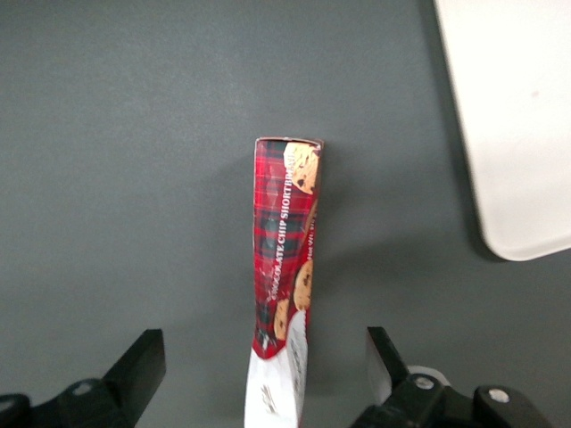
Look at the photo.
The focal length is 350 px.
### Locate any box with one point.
(285,232)

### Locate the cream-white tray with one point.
(517,134)

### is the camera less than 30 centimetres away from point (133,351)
yes

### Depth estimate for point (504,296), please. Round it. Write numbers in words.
thirty-two centimetres

